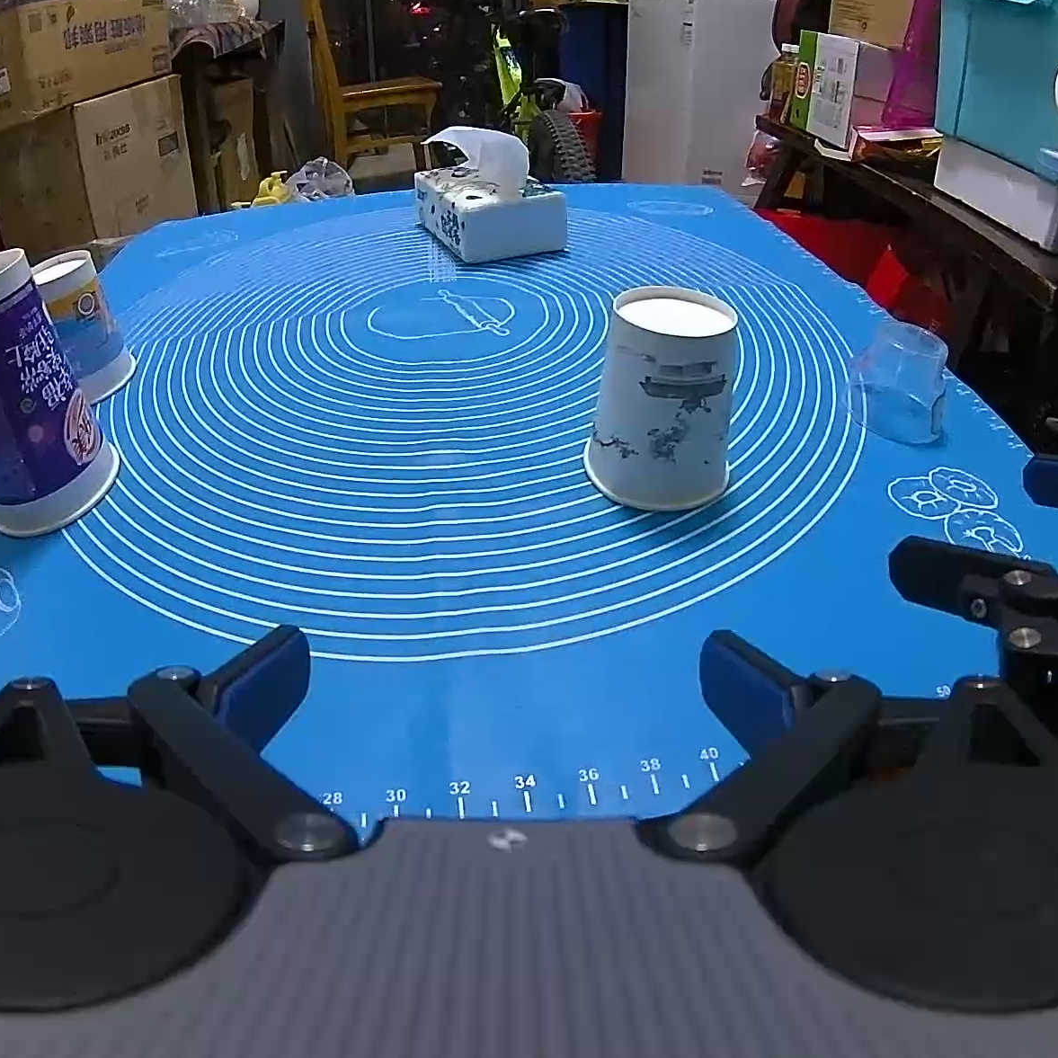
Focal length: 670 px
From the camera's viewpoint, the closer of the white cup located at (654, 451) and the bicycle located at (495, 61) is the white cup.
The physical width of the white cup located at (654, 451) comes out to 5.7 cm.
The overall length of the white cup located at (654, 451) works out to 9.7 cm.
